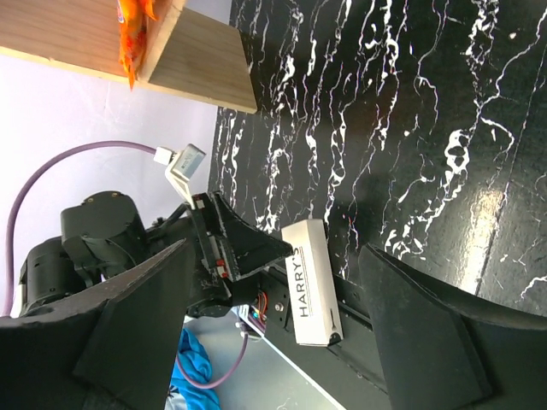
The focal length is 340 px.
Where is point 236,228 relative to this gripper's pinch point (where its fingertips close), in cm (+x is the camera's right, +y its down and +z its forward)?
(-4.3, 0.2, 21.8)

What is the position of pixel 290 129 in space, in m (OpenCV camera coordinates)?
(0.022, -0.129, 0.544)

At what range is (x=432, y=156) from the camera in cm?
35.7

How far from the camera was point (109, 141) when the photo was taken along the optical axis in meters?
0.69

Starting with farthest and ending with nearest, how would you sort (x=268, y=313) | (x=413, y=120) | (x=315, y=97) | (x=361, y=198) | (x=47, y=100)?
(x=47, y=100)
(x=268, y=313)
(x=315, y=97)
(x=361, y=198)
(x=413, y=120)

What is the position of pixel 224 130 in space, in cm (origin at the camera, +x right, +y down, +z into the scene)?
(-11.2, -16.8, 71.5)

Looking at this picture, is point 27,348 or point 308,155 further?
point 308,155

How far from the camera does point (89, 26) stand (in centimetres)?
47.1

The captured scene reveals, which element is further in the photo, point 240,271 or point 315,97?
point 315,97

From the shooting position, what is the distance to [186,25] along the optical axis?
0.59 m

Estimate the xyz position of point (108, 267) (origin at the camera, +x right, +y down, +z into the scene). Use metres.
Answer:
(-0.173, 0.061, 0.342)

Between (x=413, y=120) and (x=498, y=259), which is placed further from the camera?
(x=413, y=120)

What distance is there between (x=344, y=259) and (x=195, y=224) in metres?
0.21

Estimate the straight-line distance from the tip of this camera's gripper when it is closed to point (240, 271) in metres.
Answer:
0.23

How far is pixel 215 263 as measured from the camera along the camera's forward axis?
363 millimetres

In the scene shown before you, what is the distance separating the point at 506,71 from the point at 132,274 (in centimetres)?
35.6

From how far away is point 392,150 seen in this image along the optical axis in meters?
0.40

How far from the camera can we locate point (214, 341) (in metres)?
0.72

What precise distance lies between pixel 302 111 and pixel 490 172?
0.943 feet

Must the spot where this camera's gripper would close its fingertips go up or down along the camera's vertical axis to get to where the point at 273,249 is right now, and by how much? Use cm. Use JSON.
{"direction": "down", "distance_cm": 2.9}

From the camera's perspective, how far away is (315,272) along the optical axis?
17.50 inches

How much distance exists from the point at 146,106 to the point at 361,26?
479 mm

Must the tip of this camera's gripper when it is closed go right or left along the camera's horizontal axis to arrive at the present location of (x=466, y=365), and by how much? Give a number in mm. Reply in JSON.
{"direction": "right", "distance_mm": 38}

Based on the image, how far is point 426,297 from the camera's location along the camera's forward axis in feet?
0.28

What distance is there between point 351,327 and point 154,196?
0.54 m

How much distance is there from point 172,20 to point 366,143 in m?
0.28

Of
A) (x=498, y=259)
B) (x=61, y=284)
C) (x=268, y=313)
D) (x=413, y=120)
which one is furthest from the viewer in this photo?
(x=268, y=313)
